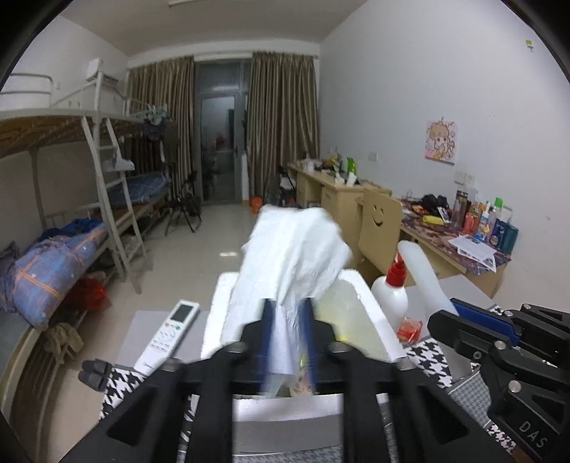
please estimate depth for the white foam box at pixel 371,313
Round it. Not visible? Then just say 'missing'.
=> 20 cm.
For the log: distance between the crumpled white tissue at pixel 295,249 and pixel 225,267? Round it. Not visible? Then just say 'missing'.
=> My estimate is 190 cm.
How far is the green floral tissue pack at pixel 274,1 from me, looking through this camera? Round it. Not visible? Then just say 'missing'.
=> missing
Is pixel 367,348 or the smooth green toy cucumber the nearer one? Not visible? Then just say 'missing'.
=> missing
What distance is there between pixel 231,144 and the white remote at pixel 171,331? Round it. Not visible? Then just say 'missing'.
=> I get 361 cm.
